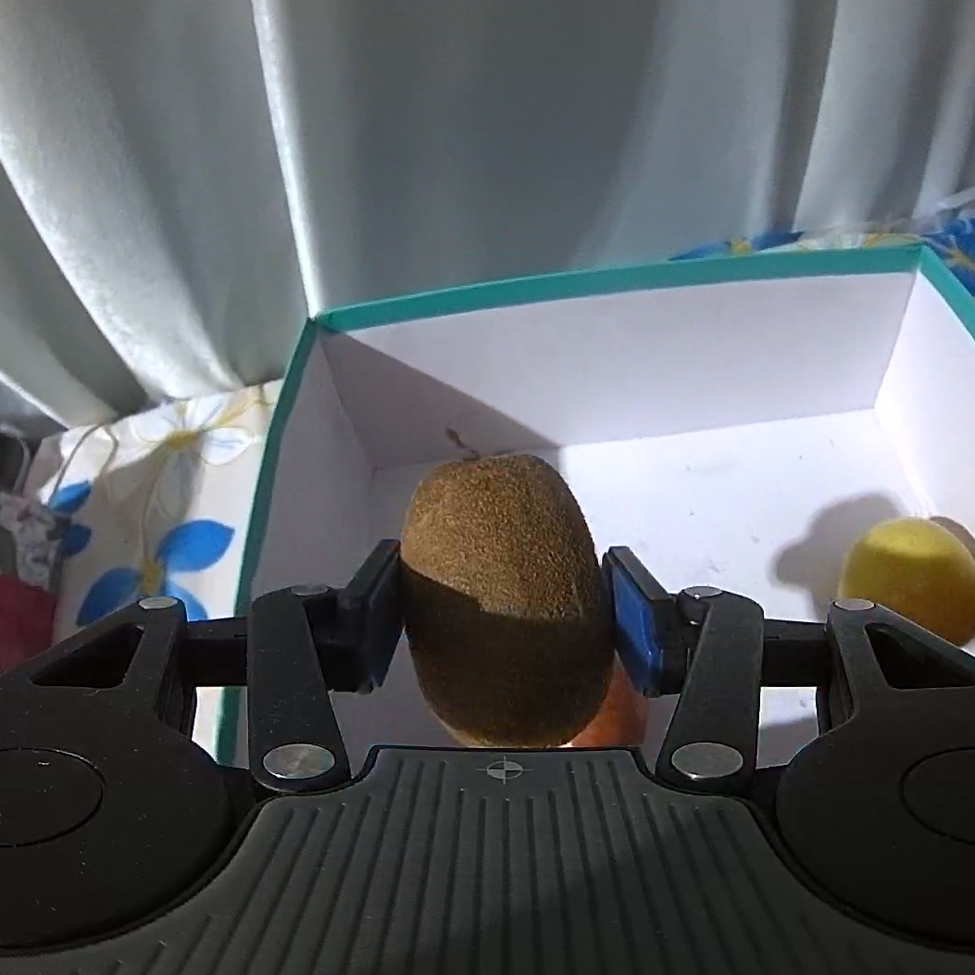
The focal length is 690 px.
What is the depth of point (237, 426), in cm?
40.5
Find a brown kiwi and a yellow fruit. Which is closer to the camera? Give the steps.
Brown kiwi: at (507, 606), depth ≈ 11.7 cm
Yellow fruit: at (904, 565), depth ≈ 22.8 cm
Depths: 11.7 < 22.8
Closer to the camera: brown kiwi
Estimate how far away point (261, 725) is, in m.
0.066
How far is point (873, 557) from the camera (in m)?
0.239
